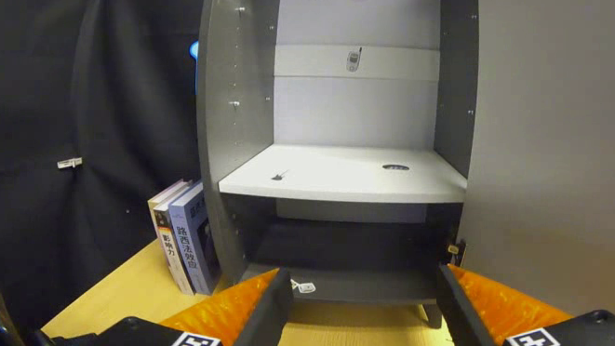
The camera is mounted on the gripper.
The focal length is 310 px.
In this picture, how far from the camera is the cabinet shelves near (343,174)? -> Maybe 17.8 in.
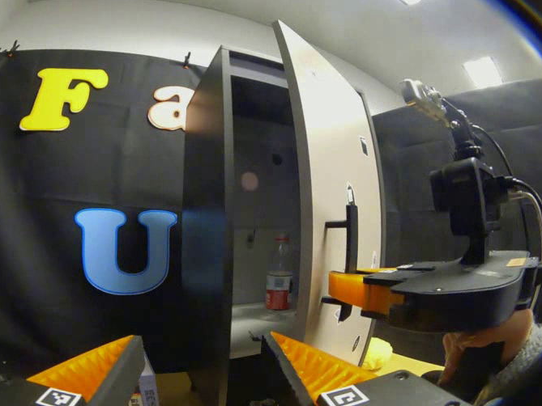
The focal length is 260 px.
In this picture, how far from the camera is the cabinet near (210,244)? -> Maybe 17.1 in.
